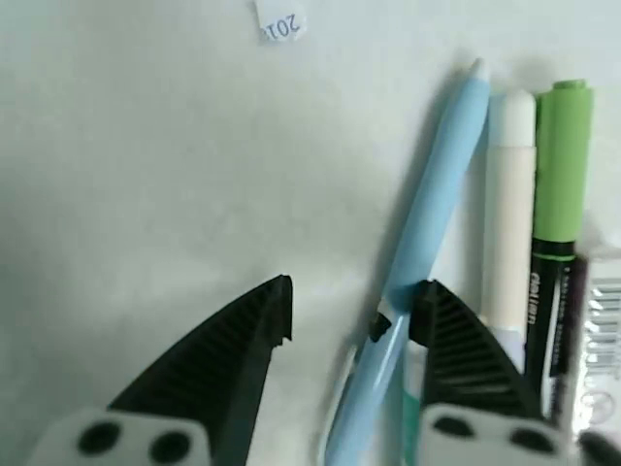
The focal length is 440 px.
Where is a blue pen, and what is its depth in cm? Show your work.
Pixel: (462, 121)
Edges: (394, 259), (429, 272)
Span in pixels = sqrt((429 - 394)^2 + (272 - 259)^2) = 37 px
True span: about 1.2 cm
Distance = focal length * true span / span in pixels = 440 * 1.2 / 37 = 14.3 cm
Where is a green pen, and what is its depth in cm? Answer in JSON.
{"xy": [566, 107], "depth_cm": 13.7}
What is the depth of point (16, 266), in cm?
15.1
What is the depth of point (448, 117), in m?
0.142
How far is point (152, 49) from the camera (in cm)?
14.1
